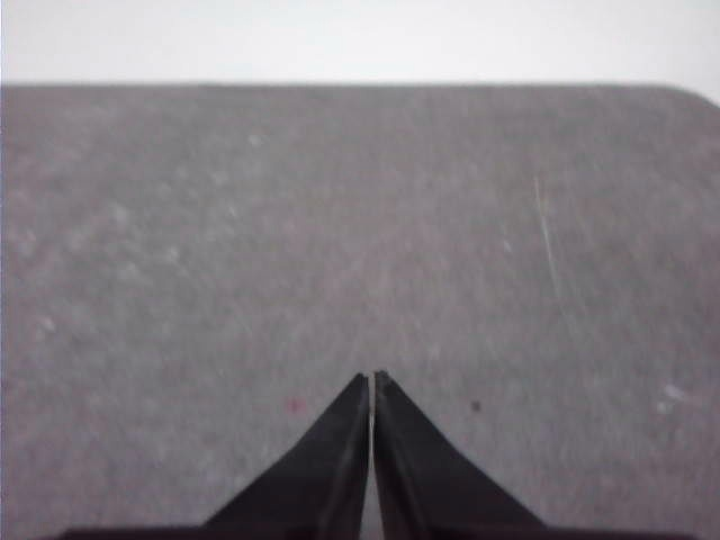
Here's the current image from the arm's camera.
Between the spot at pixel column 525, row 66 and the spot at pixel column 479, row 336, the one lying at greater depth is the spot at pixel column 525, row 66.
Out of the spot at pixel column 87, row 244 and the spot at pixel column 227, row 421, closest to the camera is the spot at pixel column 227, row 421.
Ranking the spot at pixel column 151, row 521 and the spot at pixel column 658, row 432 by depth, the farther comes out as the spot at pixel column 658, row 432.
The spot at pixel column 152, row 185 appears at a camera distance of 44.0 cm.
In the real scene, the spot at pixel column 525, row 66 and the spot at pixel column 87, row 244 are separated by 56.5 cm, point to point.
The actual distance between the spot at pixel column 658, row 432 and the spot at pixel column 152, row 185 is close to 40.8 cm.
